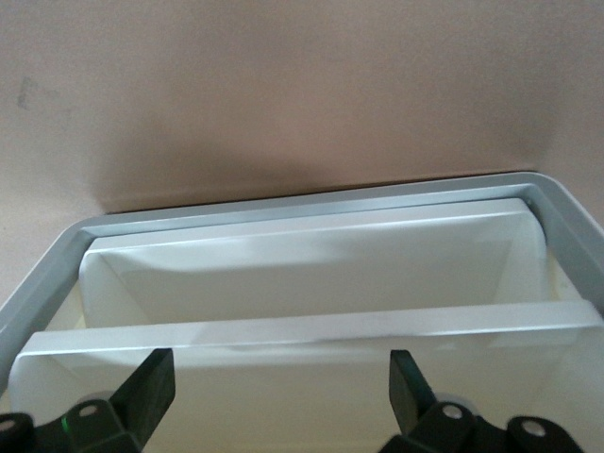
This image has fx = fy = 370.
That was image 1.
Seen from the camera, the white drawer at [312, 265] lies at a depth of 22.8 cm.
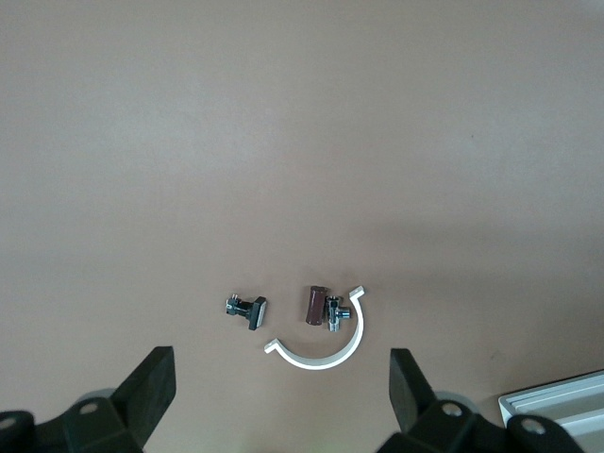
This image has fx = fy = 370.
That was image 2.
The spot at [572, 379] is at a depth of 64.6 cm.
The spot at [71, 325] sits 64.0 cm from the camera.
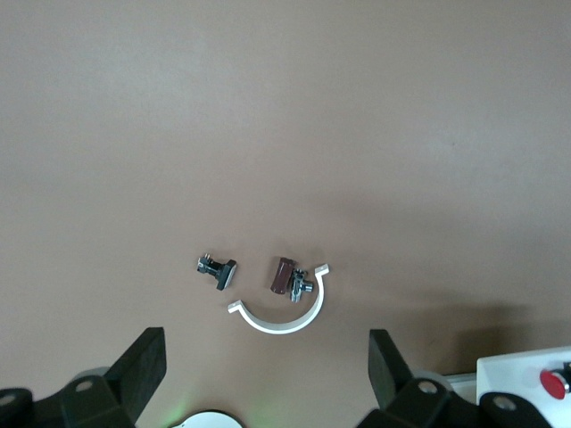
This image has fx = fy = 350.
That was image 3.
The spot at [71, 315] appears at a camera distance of 64.3 cm.
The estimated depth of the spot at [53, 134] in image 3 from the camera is 56.9 cm.
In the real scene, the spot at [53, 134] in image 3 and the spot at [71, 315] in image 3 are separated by 33.0 cm, point to point.
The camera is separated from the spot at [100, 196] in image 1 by 22.9 cm.
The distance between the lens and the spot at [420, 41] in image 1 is 15.9 cm.
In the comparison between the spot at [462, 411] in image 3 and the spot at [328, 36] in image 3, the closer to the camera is the spot at [462, 411] in image 3.
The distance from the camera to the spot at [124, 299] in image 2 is 63.3 cm.
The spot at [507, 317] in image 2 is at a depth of 63.6 cm.
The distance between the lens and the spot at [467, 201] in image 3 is 61.8 cm.
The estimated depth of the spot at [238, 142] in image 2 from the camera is 59.1 cm.
